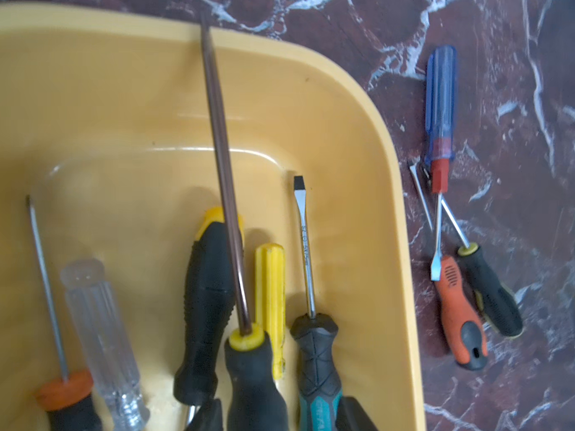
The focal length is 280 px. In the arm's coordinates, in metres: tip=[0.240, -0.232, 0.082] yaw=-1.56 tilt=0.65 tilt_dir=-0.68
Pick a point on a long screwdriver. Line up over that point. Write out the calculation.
Long screwdriver: at (247, 343)
Spot straight below the gripper: (273, 402)
Error right in the picture ≈ -0.008 m
Error up in the picture ≈ 0.019 m
Picture right, in the arm's axes = (cos(yaw), sin(yaw)) = (cos(-1.56), sin(-1.56)) = (0.011, -1.000)
Picture up, in the arm's axes = (-sin(yaw), cos(yaw)) = (1.000, 0.011)
Move = error right × picture right + error up × picture up = -0.008 × (0.011, -1.000) + 0.019 × (1.000, 0.011) = (0.019, 0.008) m
Goal = tip + move = (0.240, -0.232) + (0.019, 0.008) = (0.259, -0.224) m
Length of the move = √(0.019² + 0.008²) = 0.021 m
Lined up to begin with (within 0.02 m)? 0.021 ≥ 0.02, so no
